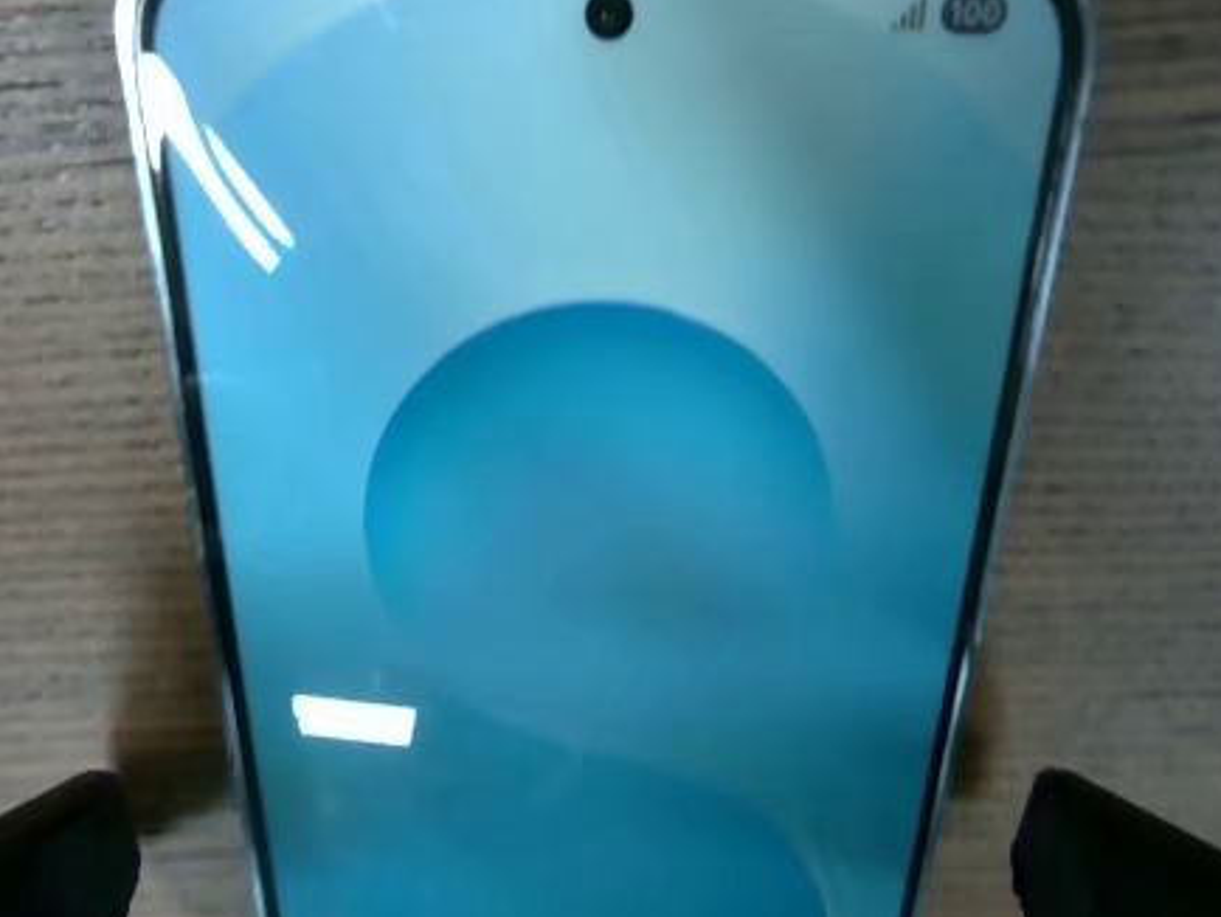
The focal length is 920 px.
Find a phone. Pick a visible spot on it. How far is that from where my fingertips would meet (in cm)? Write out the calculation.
Where the fingertips would meet: at (575, 820), depth ≈ 9.5 cm
Phone: at (603, 243), depth ≈ 7.3 cm
Ahead = object depth − fingertip depth = 7.3 − 9.5 = -2.2 cm
Right of the fingertips ≈ 0.2 cm
Down from the fingertips ≈ -5.4 cm
Distance = √(ahead² + right² + down²) = √((-2.2)² + 0.2² + (-5.4)²) = 5.8 cm
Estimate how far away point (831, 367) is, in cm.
7.8
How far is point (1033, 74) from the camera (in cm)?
7.0
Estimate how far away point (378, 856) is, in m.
0.10
